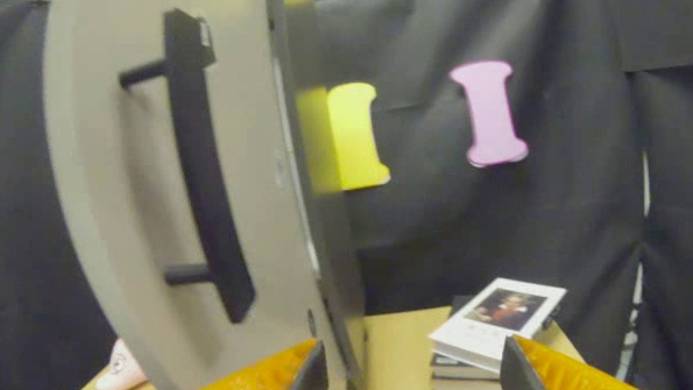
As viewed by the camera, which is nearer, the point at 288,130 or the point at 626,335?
the point at 288,130

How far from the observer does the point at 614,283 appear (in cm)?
93.6

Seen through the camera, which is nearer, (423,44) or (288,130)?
(288,130)

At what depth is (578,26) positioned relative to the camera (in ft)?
2.71

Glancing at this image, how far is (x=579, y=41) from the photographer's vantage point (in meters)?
0.83

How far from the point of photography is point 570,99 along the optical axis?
2.845 feet

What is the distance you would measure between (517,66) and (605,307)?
2.846 ft

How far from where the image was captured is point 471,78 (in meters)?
0.90

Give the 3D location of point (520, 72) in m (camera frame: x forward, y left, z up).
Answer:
(0.870, -0.431, 0.369)

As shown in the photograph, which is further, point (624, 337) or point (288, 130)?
point (624, 337)

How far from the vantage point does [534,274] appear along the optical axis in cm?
96.3

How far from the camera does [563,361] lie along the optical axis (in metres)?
0.11

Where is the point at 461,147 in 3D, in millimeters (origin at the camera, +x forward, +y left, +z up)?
(930, -287, 142)

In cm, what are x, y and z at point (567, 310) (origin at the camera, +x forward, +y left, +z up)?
(97.1, -66.5, -38.7)

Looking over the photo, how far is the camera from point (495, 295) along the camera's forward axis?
29.04 inches

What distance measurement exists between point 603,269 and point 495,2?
92.4cm

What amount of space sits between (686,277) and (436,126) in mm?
847

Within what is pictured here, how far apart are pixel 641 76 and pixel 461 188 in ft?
2.05

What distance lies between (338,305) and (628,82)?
3.310 ft

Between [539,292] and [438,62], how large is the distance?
26.52 inches

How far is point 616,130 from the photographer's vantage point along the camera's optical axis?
33.60 inches
